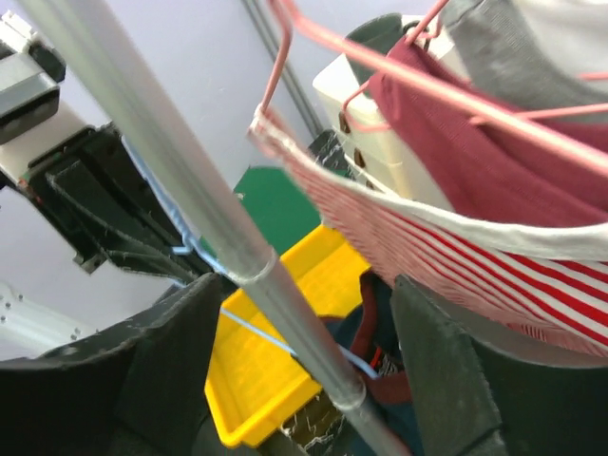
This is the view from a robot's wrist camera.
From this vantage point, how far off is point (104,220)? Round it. Roughly 25 cm from the viewpoint.
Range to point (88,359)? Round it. 7 cm, roughly.
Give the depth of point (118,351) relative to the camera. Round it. It's roughly 7 cm from the lens.
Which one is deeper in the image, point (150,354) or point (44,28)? Point (44,28), it's more distant.
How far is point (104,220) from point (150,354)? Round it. 19 cm or so.
